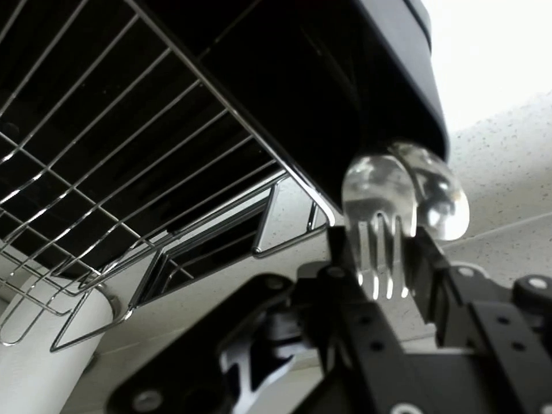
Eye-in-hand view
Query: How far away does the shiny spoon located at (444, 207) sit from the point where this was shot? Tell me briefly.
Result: About 6.1 inches.
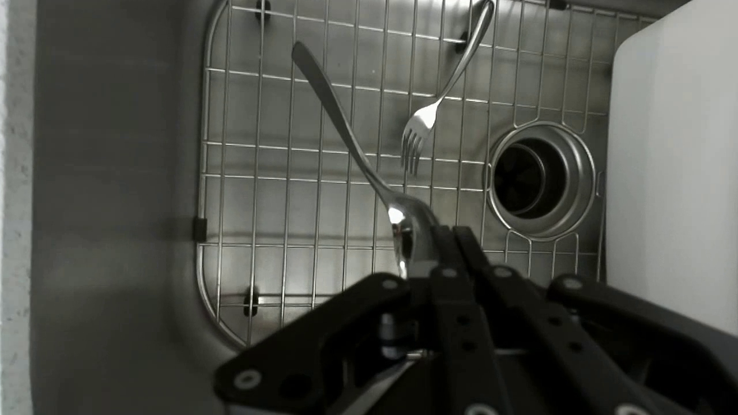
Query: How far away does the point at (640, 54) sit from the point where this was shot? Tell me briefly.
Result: About 15.0 inches.
